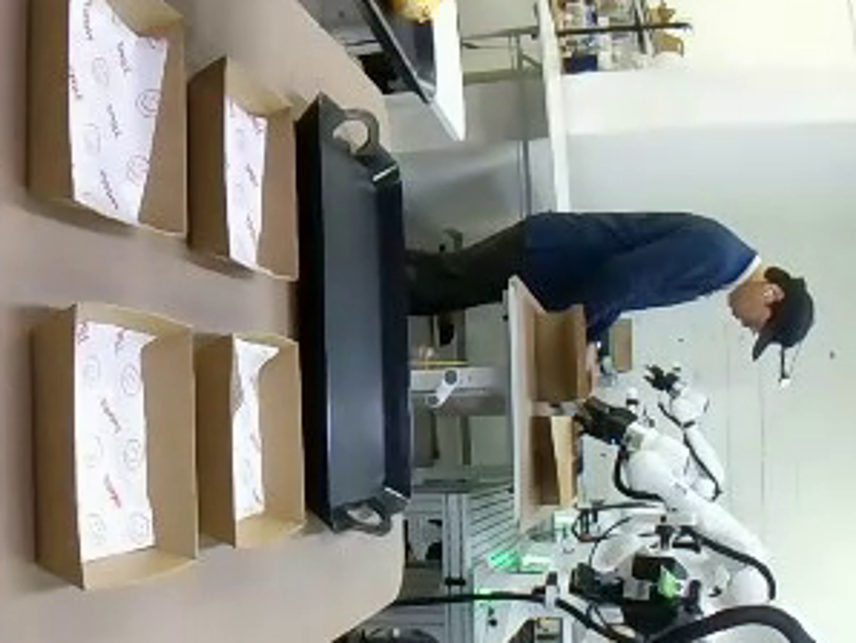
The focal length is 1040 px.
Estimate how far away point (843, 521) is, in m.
4.537
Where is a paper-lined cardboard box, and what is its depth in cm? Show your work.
Location: (271, 411)
Edge pixels: (246, 334), (252, 543)
Size in pixels = sqrt((252 - 246)**2 + (543 - 334)**2) = 209 px
Real size ~ 15.3 cm
Depth = focal length * real size / size in pixels = 1040 * 15.3 / 209 = 76.1 cm
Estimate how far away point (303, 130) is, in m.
0.862
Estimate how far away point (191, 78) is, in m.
0.673
